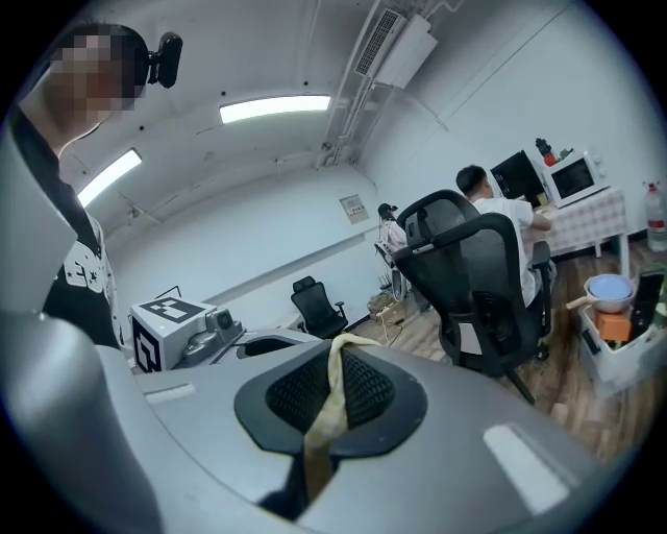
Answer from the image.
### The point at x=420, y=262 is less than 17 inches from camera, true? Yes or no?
No.

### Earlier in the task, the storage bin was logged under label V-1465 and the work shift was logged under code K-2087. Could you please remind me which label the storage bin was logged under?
The storage bin was logged under label V-1465.

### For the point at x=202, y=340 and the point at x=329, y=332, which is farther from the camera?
point at x=329, y=332

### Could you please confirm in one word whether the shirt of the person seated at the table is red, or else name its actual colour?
White

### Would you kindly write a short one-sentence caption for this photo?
A fisheye view of a white-walled room with office chairs, a wooden floor and people in it.

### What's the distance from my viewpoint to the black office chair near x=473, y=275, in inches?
18.4

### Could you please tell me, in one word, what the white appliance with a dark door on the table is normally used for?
Heating

